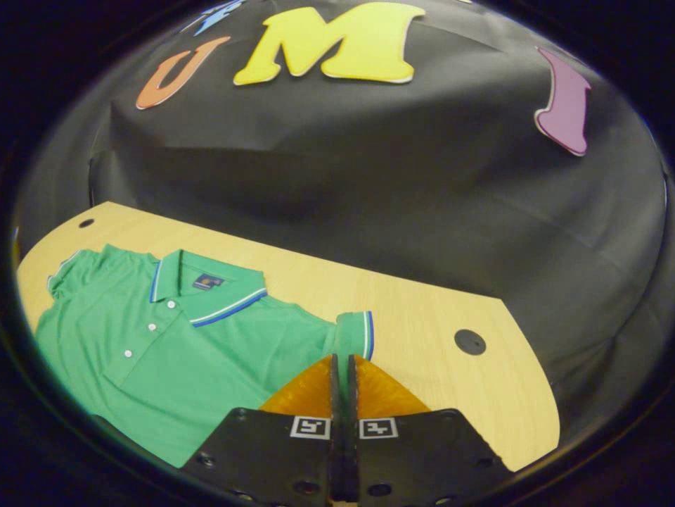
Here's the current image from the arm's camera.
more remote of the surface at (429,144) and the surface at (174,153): The surface at (174,153).
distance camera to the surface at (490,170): 27.2 cm.
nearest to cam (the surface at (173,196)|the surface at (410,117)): The surface at (410,117).
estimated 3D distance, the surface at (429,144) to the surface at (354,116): 12.5 cm.
